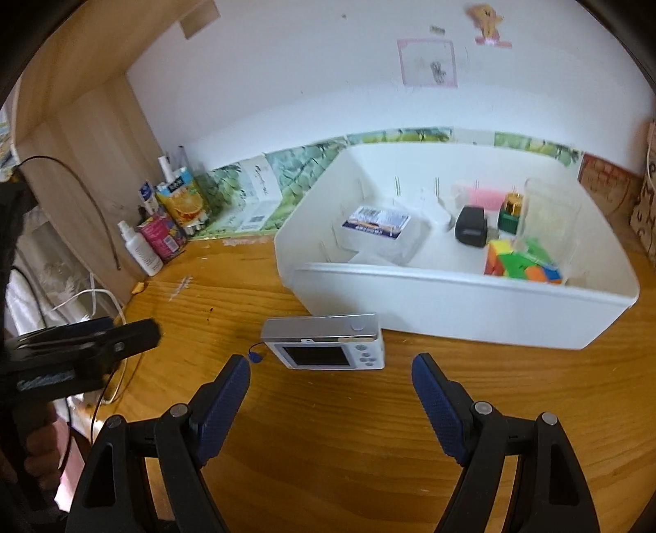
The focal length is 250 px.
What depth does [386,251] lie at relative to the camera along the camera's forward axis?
0.254 meters

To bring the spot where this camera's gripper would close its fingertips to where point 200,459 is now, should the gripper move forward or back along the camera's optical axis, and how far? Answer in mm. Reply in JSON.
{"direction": "back", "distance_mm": 71}

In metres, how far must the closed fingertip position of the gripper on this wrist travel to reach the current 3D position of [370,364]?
0.078

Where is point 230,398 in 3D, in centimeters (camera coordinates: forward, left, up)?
(8.8, 4.0, -4.3)

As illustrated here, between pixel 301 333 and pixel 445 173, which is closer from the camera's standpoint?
pixel 301 333

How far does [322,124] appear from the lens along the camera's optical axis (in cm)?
32.1

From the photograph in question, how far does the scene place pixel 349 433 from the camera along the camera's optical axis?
0.174m

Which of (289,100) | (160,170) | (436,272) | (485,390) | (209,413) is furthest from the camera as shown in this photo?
(160,170)

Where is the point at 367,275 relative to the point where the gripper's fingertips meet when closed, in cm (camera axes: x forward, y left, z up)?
(3.4, -2.2, 4.6)

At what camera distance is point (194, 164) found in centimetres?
43.8

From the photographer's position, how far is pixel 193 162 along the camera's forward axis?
43.6 cm

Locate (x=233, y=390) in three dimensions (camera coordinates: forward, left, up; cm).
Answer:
(9.1, 4.0, -4.1)

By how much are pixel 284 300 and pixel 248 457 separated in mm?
172

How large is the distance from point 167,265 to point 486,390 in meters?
0.547

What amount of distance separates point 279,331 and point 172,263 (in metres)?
0.382

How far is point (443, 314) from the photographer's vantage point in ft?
0.567

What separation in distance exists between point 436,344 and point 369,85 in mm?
328

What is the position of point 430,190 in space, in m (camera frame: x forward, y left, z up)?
(0.331, -0.143, 0.144)

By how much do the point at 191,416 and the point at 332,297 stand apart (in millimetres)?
148

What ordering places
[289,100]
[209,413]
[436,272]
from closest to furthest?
[209,413]
[436,272]
[289,100]

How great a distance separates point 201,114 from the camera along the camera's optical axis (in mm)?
341

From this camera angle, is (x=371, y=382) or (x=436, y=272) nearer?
(x=436, y=272)

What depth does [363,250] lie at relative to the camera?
256 mm

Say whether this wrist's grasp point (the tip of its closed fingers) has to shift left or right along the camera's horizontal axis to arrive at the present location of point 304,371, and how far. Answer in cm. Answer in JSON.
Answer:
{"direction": "left", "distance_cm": 2.6}

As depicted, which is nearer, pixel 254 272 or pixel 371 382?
pixel 371 382

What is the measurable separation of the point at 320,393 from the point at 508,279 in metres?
0.167

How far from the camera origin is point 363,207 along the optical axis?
29.8cm
